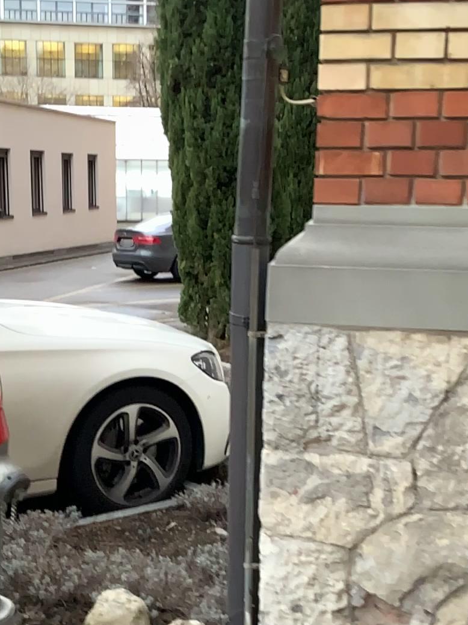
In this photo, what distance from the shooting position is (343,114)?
2485 millimetres

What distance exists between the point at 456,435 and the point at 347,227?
60 centimetres

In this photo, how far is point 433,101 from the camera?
245 centimetres

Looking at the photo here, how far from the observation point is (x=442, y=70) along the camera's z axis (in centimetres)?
244

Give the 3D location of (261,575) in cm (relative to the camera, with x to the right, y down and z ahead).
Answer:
(8, 72, 259)

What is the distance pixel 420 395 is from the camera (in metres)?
2.46

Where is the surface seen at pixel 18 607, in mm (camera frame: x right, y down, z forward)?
(-744, 1016, 3249)

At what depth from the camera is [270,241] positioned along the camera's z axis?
253 cm

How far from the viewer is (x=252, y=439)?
2.80 meters

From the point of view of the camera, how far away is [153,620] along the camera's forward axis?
3.12 metres

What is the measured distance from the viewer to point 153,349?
4607mm

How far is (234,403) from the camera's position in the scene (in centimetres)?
282

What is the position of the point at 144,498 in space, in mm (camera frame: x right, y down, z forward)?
(-433, 903, 4601)
